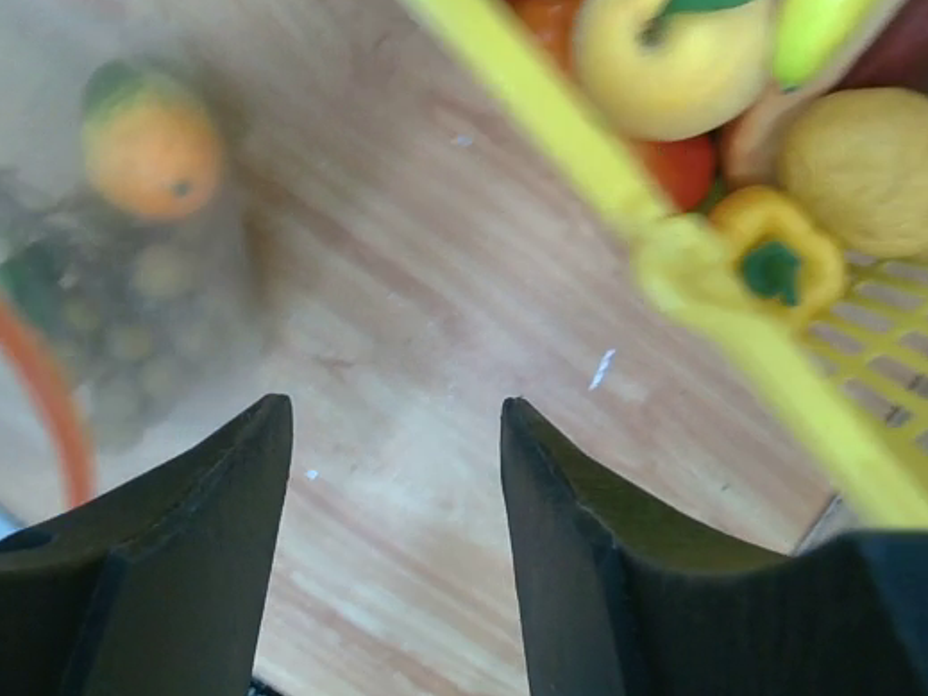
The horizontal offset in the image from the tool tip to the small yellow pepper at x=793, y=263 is 18cm to the right.
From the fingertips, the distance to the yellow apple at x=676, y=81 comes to 18cm.
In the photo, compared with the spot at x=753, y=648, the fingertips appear higher.
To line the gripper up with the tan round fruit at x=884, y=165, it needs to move 19cm to the right.
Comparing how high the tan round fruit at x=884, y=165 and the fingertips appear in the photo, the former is higher.
